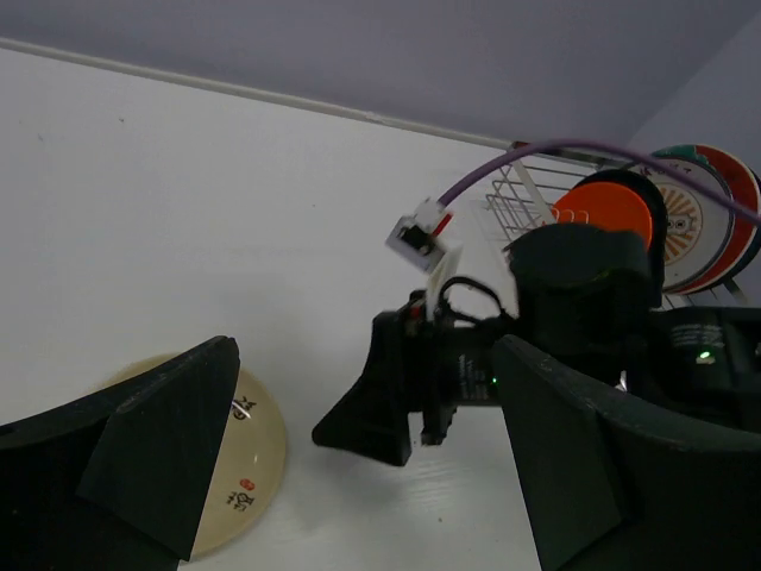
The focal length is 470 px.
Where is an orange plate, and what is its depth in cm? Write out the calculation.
Location: (603, 205)
Edges: (563, 195), (652, 222)
Size in the image = √((652 − 563)² + (222 − 195)²) = 93 px
Physical size ≈ 12.3 cm
Distance from the camera = focal length × physical size / size in the image = 470 × 12.3 / 93 = 62.2 cm
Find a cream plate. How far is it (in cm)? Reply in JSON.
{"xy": [246, 478], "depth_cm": 35.6}
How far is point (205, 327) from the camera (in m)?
0.415
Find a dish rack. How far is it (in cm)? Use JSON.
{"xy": [527, 213], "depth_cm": 73.0}
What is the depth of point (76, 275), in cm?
39.5
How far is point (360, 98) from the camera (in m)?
0.717
